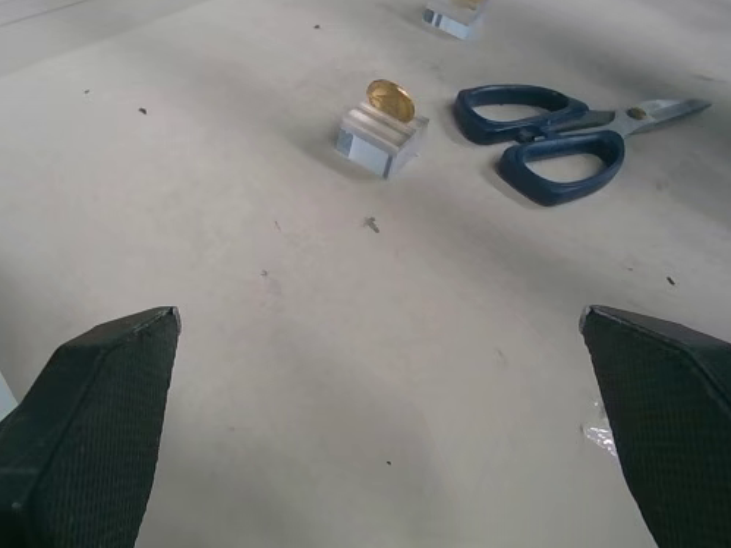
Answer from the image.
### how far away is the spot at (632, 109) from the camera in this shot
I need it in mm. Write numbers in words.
three hundred forty millimetres

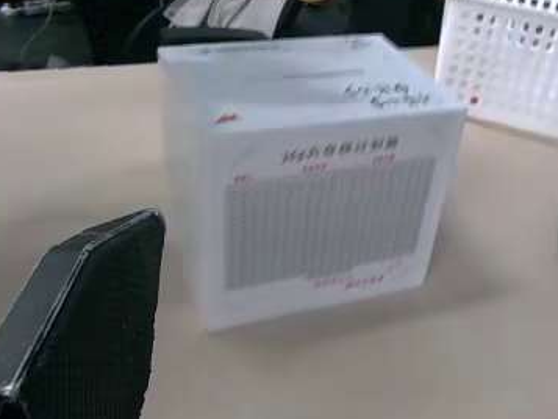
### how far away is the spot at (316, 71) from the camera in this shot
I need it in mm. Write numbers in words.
three hundred eighty-two millimetres

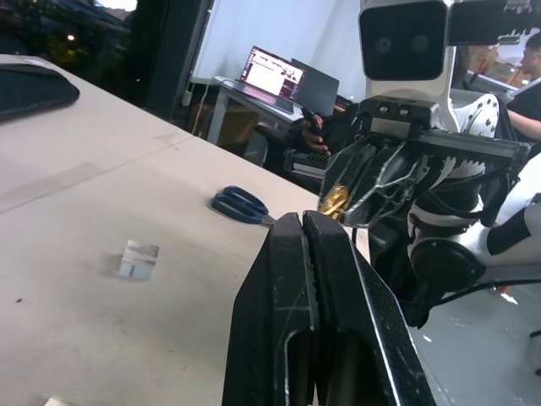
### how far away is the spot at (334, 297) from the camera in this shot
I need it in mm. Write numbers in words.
sixty-one millimetres

